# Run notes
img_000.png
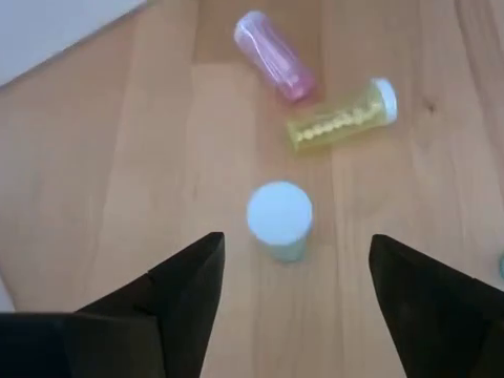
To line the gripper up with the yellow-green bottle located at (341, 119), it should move 1.3 in to the right and 1.1 in up.
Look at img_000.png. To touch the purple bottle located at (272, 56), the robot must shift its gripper 0.3 in to the left, 2.5 in up and 5.5 in forward.
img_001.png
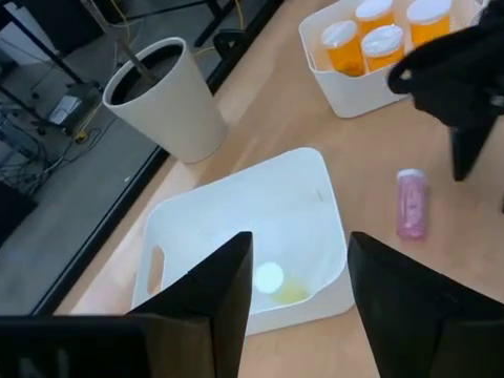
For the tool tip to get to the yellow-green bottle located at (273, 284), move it 0.2 in to the left, 4.1 in down and 5.2 in forward.
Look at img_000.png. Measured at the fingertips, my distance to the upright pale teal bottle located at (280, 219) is 1.0 in.
